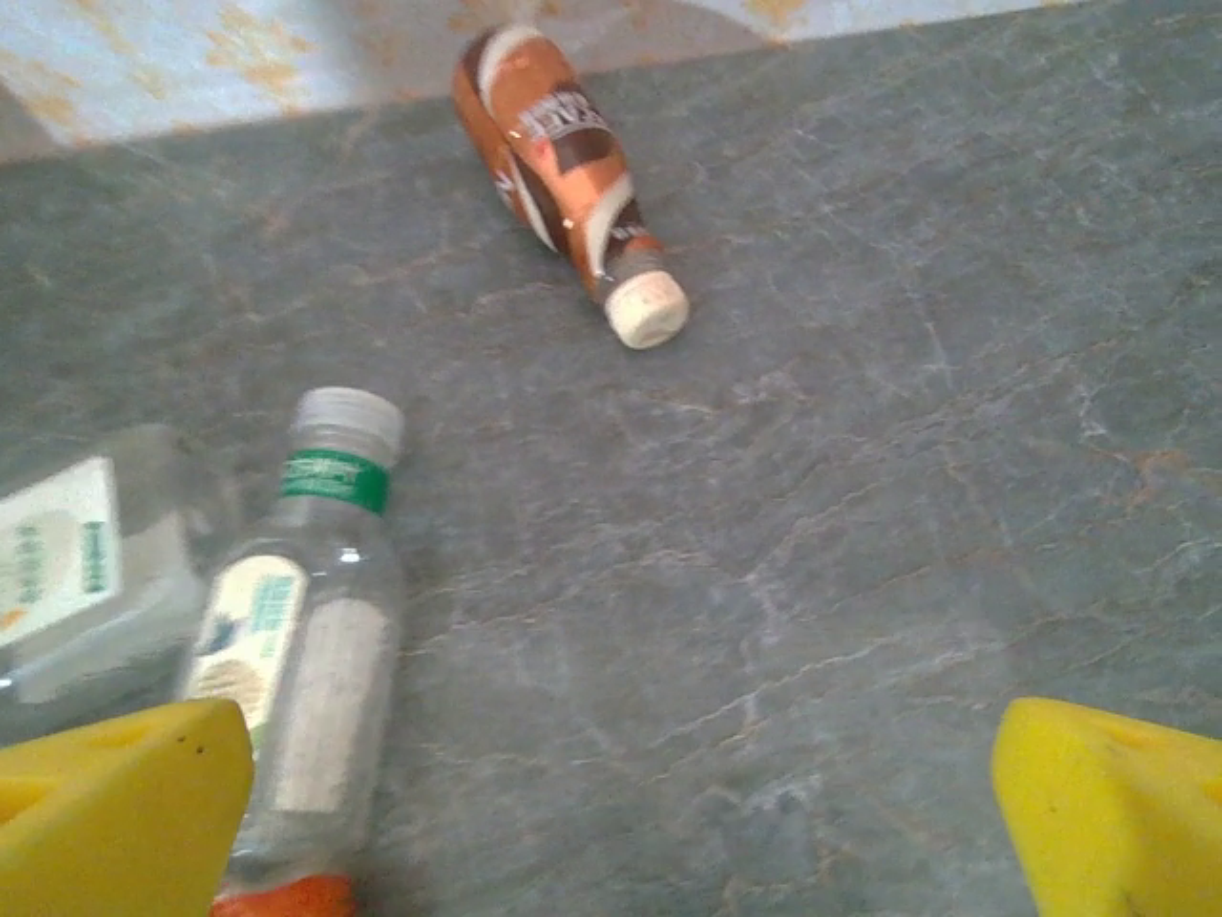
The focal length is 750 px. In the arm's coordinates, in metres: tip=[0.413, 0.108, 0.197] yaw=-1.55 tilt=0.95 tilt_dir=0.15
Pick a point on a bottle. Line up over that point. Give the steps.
Bottle: at (548, 151)
Where the gripper would land: (716, 801)
Gap right in the image: about -0.052 m
Gap up in the image: about 0.250 m
Image right, in the arm's axes = (cos(yaw), sin(yaw)) = (cos(-1.55), sin(-1.55)) = (0.021, -1.000)
Image up, in the arm's axes = (-sin(yaw), cos(yaw)) = (1.000, 0.021)
Move = gap right * image right + gap up * image up = -0.052 * (0.021, -1.000) + 0.250 * (1.000, 0.021) = (0.249, 0.057) m
Target = tip + move = (0.413, 0.108) + (0.249, 0.057) = (0.662, 0.165) m
Distance to move = sqrt(0.249^2 + 0.057^2) = 0.255 m
Lined up to begin with (within 0.02 m)? 0.255 >= 0.02, so no
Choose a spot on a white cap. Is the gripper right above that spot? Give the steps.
White cap: at (646, 306)
Where the gripper would land: (716, 801)
Gap right in the image: about -0.015 m
Gap up in the image: about 0.182 m
Image right, in the arm's axes = (cos(yaw), sin(yaw)) = (cos(-1.55), sin(-1.55)) = (0.021, -1.000)
Image up, in the arm's axes = (-sin(yaw), cos(yaw)) = (1.000, 0.021)
Move = gap right * image right + gap up * image up = -0.015 * (0.021, -1.000) + 0.182 * (1.000, 0.021) = (0.182, 0.019) m
Target = tip + move = (0.413, 0.108) + (0.182, 0.019) = (0.595, 0.127) m
Distance to move = sqrt(0.182^2 + 0.019^2) = 0.183 m
Lined up (within 0.02 m)? 0.183 >= 0.02, so no
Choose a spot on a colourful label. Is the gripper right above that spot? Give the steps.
Colourful label: at (256, 600)
Where the gripper would land: (716, 801)
Gap right in the image: about -0.141 m
Gap up in the image: about 0.058 m
Image right, in the arm's axes = (cos(yaw), sin(yaw)) = (cos(-1.55), sin(-1.55)) = (0.021, -1.000)
Image up, in the arm's axes = (-sin(yaw), cos(yaw)) = (1.000, 0.021)
Move = gap right * image right + gap up * image up = -0.141 * (0.021, -1.000) + 0.058 * (1.000, 0.021) = (0.055, 0.142) m
Target = tip + move = (0.413, 0.108) + (0.055, 0.142) = (0.468, 0.250) m
Distance to move = sqrt(0.055^2 + 0.142^2) = 0.152 m
Lined up (within 0.02 m)? 0.152 >= 0.02, so no
